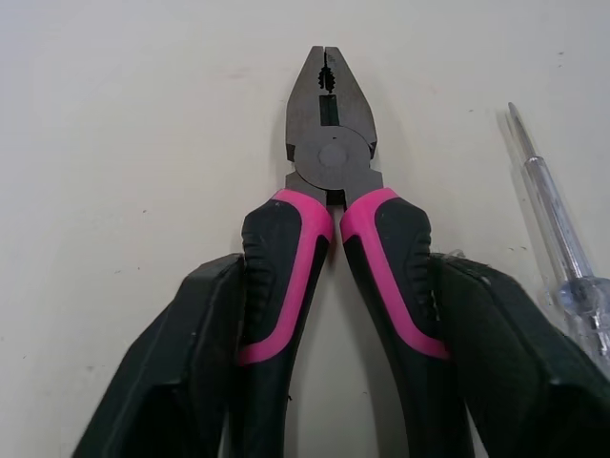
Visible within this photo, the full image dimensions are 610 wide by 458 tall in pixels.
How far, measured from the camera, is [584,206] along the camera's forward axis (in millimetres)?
112

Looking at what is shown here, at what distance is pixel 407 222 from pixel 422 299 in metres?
0.02

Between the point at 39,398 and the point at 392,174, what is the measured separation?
115 millimetres

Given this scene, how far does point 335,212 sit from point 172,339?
0.06 metres

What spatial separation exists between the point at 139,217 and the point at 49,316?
0.120ft

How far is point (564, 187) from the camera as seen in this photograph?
11.5 centimetres

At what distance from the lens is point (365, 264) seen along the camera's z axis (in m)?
0.09

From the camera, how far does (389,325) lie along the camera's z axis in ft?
0.27

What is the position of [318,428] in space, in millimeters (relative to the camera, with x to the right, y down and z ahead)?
(2, 47, 88)

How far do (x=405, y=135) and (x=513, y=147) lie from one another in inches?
1.40

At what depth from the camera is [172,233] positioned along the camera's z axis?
0.11 m

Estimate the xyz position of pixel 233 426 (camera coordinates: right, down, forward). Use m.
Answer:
(-0.017, 0.043, 0.082)

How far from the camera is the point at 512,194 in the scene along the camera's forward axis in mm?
115

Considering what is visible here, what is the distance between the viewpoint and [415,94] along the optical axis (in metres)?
0.13

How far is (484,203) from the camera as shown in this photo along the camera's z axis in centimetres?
11.4

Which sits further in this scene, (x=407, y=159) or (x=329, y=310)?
(x=407, y=159)

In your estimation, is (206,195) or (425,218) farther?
(206,195)

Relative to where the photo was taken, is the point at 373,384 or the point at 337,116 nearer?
the point at 373,384

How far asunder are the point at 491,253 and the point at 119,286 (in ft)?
0.35

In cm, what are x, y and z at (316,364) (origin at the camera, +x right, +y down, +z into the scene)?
(0.2, 3.4, 9.3)

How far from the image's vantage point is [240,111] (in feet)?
0.43
